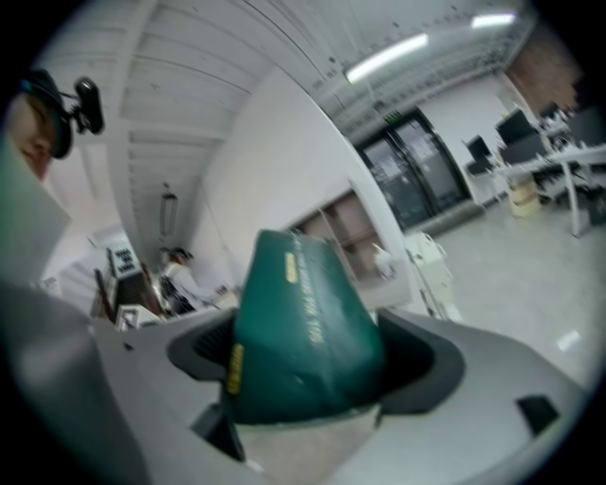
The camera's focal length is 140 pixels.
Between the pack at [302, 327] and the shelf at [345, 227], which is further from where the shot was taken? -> The shelf.
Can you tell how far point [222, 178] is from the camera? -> 64.6 inches.
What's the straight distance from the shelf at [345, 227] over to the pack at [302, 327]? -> 38.6 inches.
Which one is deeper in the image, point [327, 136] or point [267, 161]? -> Point [267, 161].
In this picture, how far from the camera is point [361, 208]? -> 35.2 inches.
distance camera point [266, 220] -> 54.1 inches.
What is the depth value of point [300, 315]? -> 2.4 inches.
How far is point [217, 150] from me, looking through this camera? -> 63.0 inches.
